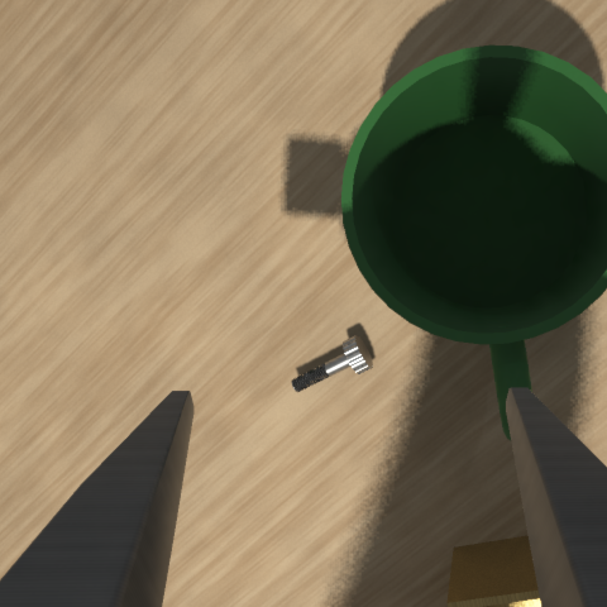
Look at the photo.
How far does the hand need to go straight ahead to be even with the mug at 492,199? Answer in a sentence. Moving straight along its axis, the tool tip reaches the level of the mug at 492,199 after 0.119 m.
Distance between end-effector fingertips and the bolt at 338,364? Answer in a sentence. Measured at the fingertips, my distance to the bolt at 338,364 is 0.120 m.
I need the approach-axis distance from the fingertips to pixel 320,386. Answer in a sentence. Along where the gripper points, the separation between its tips and pixel 320,386 is 0.089 m.
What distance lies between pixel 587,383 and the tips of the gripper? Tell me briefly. Distance from the fingertips to pixel 587,383: 0.142 m.
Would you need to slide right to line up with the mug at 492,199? Yep
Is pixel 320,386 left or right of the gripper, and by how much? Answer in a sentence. The sideways correction needed to align the end effector with pixel 320,386 is 0.012 m to the left.
